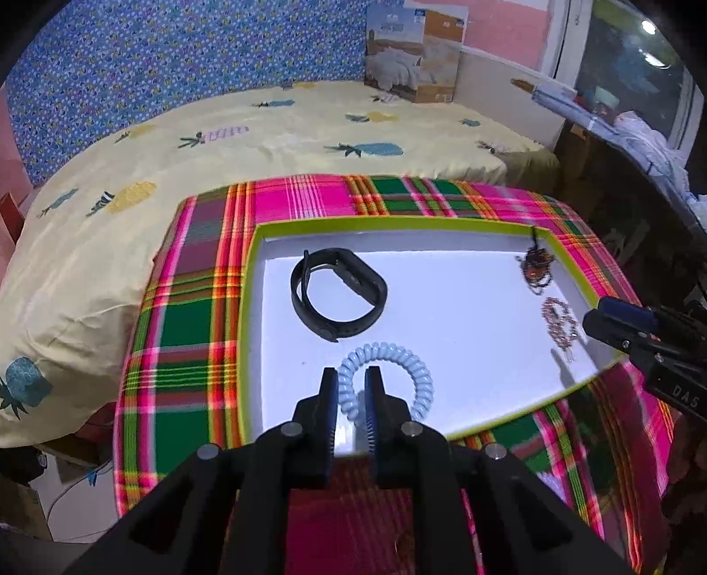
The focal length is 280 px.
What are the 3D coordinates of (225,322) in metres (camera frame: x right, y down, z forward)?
(-0.082, 0.022, 0.162)

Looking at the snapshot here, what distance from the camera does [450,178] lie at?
0.53 metres

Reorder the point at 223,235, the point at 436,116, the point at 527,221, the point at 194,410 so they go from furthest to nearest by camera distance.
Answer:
the point at 436,116
the point at 527,221
the point at 223,235
the point at 194,410

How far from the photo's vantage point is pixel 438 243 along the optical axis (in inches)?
8.72

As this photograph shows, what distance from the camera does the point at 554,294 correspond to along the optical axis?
0.698ft

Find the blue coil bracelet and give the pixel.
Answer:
(399, 368)

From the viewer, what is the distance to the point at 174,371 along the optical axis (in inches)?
5.30

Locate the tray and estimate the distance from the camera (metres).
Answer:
(443, 223), 0.209 metres

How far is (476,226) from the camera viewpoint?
0.22 metres

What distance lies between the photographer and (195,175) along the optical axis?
0.43 m

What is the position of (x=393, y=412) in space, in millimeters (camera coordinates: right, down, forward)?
(14, 41, 84)

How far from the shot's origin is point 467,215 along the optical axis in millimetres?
275

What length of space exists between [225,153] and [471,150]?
640mm

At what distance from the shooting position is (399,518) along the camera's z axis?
99mm

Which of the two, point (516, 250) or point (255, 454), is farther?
point (516, 250)

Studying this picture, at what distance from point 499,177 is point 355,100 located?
2.202 feet

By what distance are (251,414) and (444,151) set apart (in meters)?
0.69

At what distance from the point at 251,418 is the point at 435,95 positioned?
1.47m

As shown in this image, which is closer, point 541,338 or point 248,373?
point 248,373
